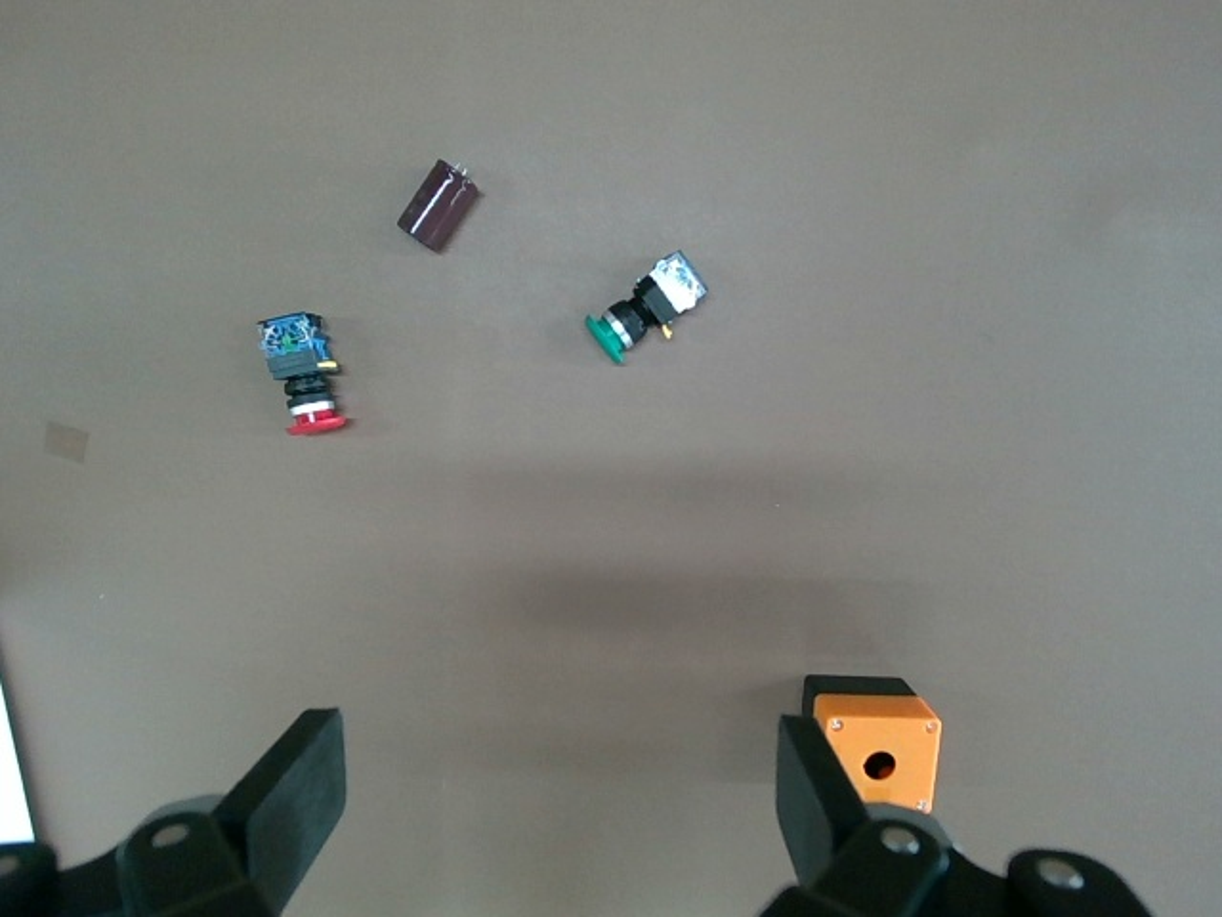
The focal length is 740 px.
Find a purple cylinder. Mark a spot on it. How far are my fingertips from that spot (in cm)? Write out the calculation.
Where the fingertips would meet: pixel (567, 730), depth ≈ 16.4 cm
Purple cylinder: pixel (447, 191), depth ≈ 47.5 cm
Forward = object depth - fingertip depth = 47.5 - 16.4 = 31.1 cm
Right of the fingertips ≈ -9.7 cm
Down from the fingertips ≈ -23.3 cm
Straight-line distance = √(forward² + right² + down²) = √(31.1² + (-9.7)² + (-23.3)²) = 40.1 cm
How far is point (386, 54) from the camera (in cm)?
48.1
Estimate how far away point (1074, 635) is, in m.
0.55
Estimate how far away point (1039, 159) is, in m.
0.49
